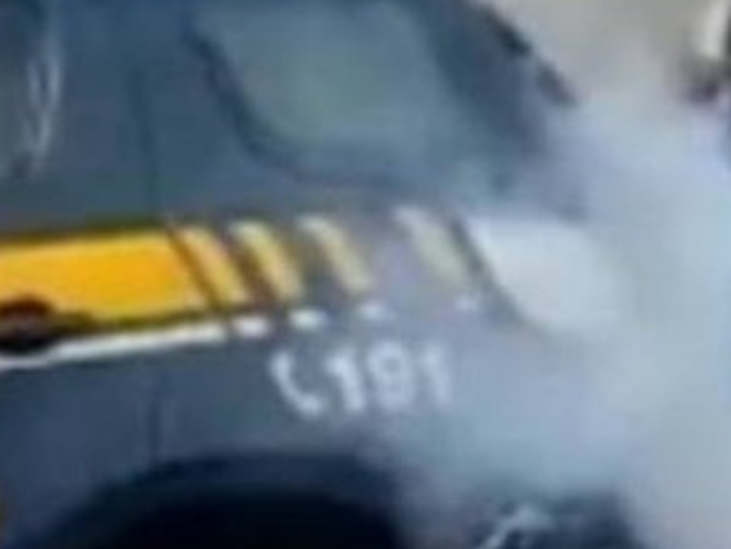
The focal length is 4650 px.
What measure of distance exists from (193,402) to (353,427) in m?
0.27

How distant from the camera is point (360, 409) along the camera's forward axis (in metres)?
6.90

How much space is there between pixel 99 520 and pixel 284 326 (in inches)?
15.7

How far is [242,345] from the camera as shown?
22.4 feet

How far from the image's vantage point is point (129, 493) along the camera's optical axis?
6745 millimetres

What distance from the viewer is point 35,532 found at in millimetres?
6667

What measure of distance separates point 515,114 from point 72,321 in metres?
0.83

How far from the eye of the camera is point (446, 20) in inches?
279

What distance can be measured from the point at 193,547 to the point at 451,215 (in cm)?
63

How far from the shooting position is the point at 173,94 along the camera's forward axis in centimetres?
684

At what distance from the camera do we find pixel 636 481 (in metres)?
7.23

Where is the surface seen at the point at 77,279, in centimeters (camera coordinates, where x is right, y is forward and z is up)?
(-41, 671, -1)

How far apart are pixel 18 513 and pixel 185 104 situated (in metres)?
0.66

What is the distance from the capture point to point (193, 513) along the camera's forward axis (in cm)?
685

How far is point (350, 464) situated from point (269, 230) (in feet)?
1.21

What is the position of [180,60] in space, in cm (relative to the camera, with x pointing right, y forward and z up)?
(-27, 686, 32)

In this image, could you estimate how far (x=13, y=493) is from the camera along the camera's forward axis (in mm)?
6637

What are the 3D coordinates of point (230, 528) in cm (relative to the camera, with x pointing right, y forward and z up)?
(-20, 691, -38)
